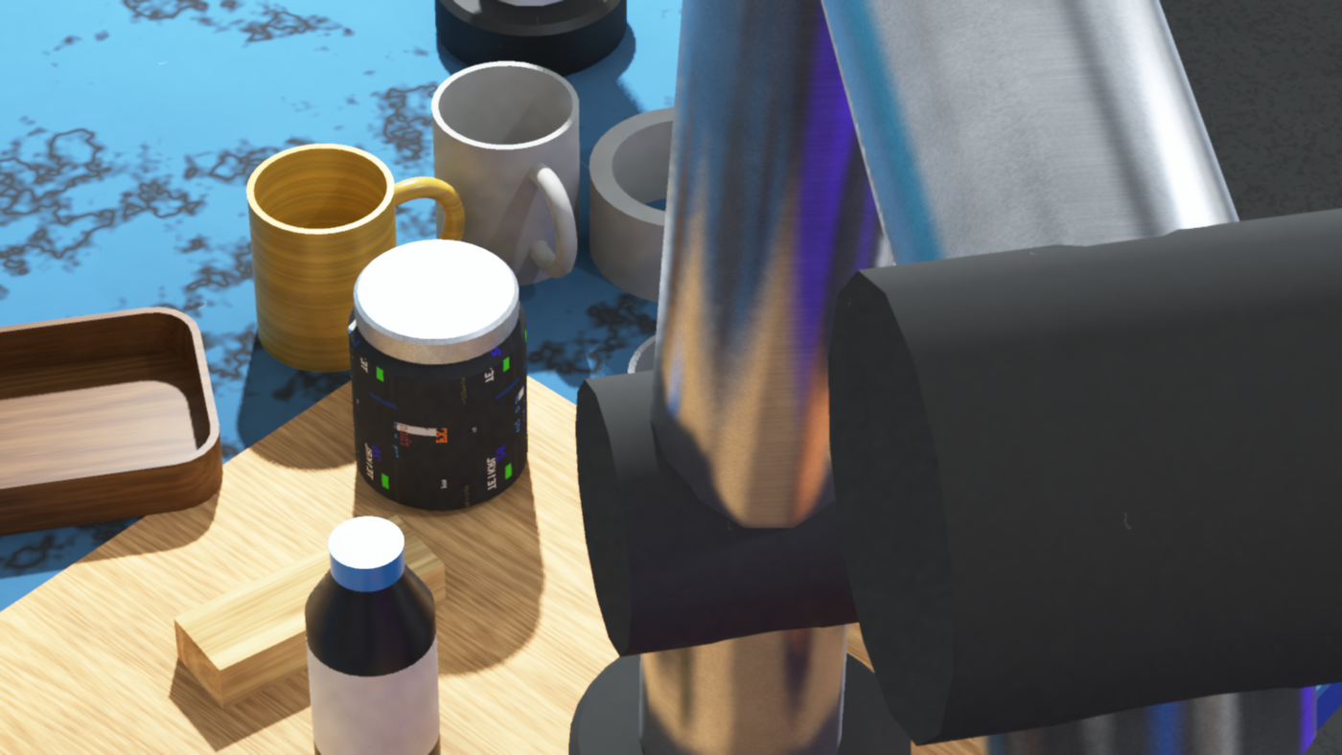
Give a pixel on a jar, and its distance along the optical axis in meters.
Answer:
(439, 376), 1.586 meters

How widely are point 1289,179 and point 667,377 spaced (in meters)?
2.093

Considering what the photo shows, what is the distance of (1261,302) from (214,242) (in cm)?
106.5

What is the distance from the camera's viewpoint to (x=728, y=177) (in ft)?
3.975

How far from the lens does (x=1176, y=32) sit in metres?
3.501

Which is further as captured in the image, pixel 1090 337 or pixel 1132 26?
pixel 1132 26

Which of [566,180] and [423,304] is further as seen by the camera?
[566,180]

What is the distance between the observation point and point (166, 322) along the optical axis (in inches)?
67.21

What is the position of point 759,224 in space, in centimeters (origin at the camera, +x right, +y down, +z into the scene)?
(3.0, -5.2, 122.3)

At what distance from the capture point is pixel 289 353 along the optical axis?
5.629 ft

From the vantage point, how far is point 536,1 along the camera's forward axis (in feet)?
6.195

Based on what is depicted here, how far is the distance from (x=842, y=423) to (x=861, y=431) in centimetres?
1.9

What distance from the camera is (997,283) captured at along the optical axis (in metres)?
0.793

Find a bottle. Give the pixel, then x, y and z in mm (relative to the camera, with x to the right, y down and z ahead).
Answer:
[372,648], at (-120, 109, 1453)

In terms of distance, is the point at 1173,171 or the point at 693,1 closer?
the point at 1173,171

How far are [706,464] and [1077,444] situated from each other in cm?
56.8

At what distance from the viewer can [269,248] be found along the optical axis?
1680mm

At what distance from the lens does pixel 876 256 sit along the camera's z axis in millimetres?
1255

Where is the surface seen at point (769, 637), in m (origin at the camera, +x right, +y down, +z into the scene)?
(0.038, 0.100, 1.398)
